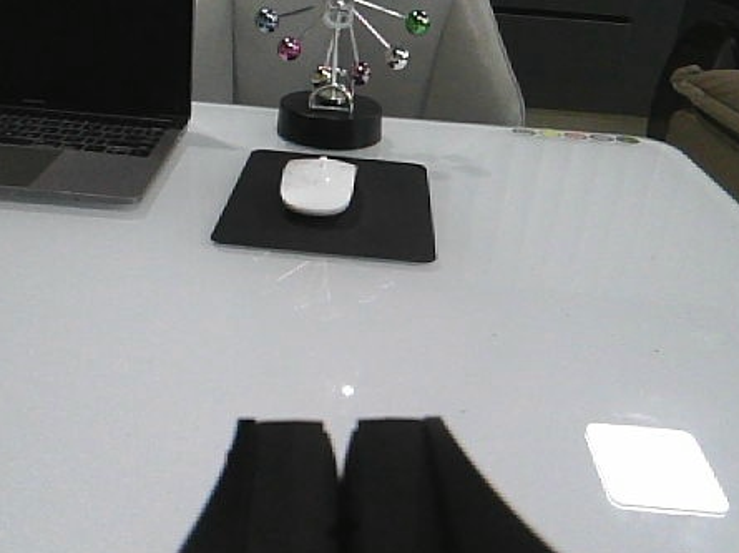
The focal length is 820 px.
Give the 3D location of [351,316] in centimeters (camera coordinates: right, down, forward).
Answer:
(-1.1, 2.5, 50.7)

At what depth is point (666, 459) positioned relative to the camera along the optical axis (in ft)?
1.365

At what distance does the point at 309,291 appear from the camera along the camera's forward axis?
1.736 feet

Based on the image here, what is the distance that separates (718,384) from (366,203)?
0.297 metres

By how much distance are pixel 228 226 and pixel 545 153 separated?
0.372 metres

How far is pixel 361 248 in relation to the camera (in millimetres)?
590

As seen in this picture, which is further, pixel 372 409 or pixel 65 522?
pixel 372 409

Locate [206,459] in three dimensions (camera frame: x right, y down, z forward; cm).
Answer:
(-7.6, 8.5, 37.9)

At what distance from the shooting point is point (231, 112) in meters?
0.854

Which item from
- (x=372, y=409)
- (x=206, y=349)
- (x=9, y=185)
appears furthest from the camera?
(x=9, y=185)

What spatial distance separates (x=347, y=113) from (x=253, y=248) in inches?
10.20

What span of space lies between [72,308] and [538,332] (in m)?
0.284

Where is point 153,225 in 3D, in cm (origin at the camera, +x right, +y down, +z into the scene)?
(-15.9, -3.8, 59.4)

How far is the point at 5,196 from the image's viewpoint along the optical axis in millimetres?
609

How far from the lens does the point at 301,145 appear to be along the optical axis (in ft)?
2.575

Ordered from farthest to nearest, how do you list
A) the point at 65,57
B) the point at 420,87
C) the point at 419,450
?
the point at 420,87 > the point at 65,57 > the point at 419,450

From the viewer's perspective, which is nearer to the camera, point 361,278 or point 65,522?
point 65,522

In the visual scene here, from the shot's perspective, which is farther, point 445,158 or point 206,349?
point 445,158

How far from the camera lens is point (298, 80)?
3.432 feet

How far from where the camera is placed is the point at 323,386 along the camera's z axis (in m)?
0.439

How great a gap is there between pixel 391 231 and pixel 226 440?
10.55 inches

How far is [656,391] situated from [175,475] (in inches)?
10.59

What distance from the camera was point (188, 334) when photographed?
1.540ft
